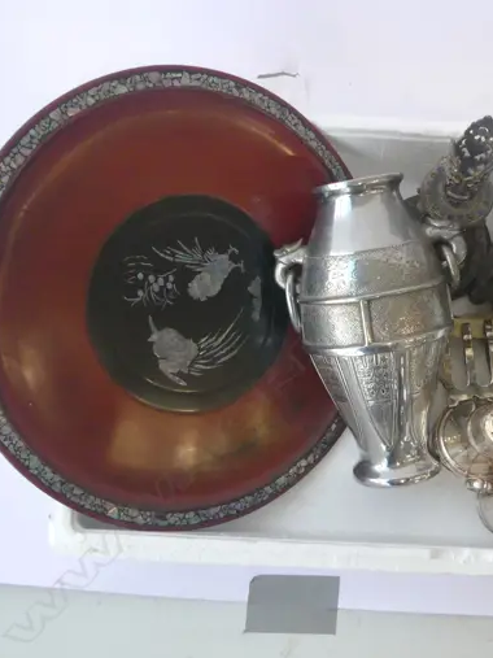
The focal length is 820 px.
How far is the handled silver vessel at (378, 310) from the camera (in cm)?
67.6
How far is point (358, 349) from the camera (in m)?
0.616
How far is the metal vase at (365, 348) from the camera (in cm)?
67.6
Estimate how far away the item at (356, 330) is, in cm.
67.6
